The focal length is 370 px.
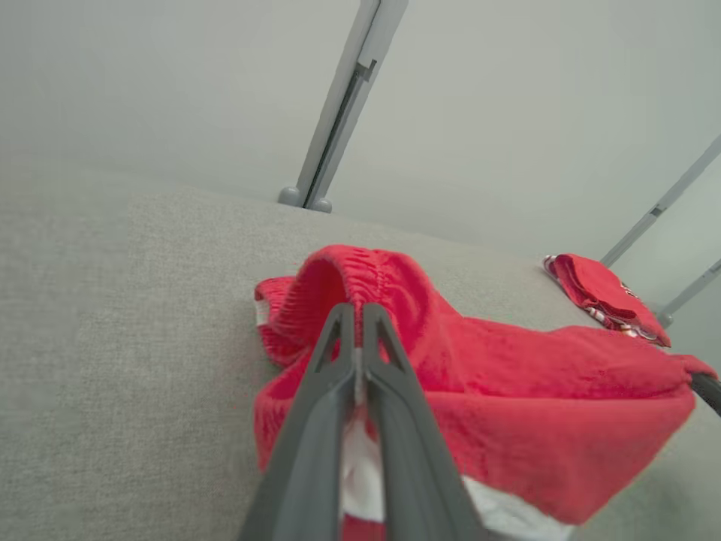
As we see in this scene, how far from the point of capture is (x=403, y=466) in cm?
6.0

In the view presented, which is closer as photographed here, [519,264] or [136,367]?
[136,367]

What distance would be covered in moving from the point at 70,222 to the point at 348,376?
0.277 m

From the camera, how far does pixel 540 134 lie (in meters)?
0.813

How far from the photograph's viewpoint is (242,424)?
190 millimetres

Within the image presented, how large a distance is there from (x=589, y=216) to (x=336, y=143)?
0.790 meters

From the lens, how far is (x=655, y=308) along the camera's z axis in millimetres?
1189

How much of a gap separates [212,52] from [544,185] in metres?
0.776

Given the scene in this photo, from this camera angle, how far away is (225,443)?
179mm

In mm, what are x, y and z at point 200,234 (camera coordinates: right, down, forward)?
(-131, -29, 304)

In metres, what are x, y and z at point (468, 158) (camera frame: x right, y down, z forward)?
(0.232, -0.241, 0.804)

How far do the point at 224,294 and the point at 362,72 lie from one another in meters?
0.528

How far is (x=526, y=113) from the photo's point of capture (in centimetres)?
76.7

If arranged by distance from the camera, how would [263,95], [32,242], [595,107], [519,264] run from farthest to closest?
1. [595,107]
2. [263,95]
3. [519,264]
4. [32,242]

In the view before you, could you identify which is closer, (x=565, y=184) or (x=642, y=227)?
(x=565, y=184)

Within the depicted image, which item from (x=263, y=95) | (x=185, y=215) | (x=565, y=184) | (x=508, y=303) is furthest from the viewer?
(x=565, y=184)

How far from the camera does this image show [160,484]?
15.6 centimetres

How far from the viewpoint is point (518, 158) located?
0.840m

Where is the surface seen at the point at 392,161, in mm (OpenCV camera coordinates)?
(64, -220, 755)

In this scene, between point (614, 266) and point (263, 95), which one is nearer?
point (263, 95)

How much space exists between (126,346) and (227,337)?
5.3cm

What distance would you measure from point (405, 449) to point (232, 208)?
1.127 feet

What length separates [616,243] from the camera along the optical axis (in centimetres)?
117.7
